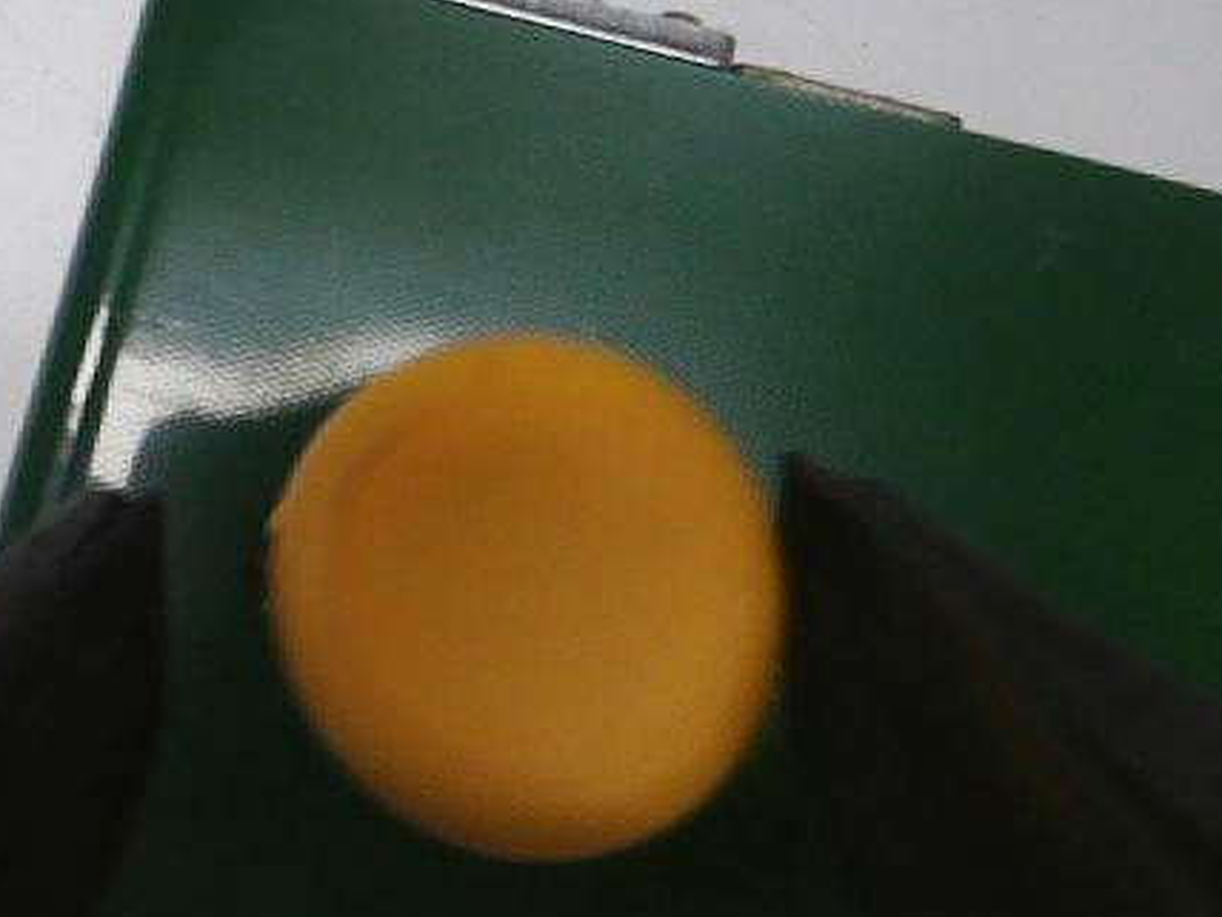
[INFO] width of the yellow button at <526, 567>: 42 mm.
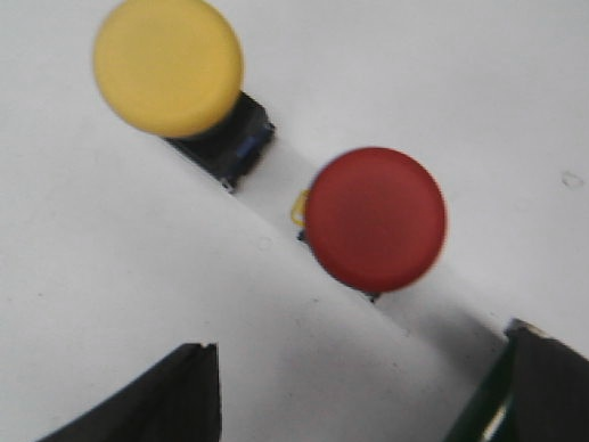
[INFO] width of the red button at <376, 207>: 38 mm.
